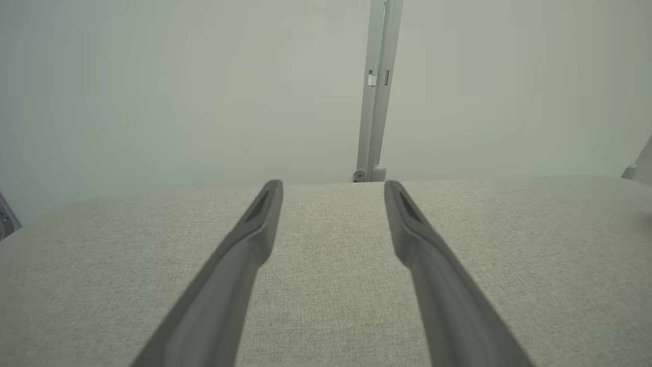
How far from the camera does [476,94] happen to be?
0.651 meters

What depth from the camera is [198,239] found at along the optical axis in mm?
275

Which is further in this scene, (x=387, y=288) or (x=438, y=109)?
(x=438, y=109)

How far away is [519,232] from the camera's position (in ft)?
0.965

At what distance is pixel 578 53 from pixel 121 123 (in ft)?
3.815

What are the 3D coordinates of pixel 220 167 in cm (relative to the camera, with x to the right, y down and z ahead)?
(-27.8, -4.4, 66.3)

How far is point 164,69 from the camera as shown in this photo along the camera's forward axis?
532 millimetres

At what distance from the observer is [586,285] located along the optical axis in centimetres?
23.0

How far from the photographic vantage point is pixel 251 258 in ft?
0.247

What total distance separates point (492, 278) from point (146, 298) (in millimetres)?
309

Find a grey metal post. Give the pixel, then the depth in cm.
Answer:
[376, 99], 63.2 cm

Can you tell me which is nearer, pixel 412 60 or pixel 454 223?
pixel 454 223

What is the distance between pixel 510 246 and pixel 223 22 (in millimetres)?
616

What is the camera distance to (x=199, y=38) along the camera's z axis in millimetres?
511

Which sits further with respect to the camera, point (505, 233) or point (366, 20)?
point (366, 20)

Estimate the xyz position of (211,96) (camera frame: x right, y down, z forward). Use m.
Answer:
(-0.263, -0.201, 0.572)

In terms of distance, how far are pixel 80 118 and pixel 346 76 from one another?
62.5cm

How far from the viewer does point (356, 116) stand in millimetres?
637
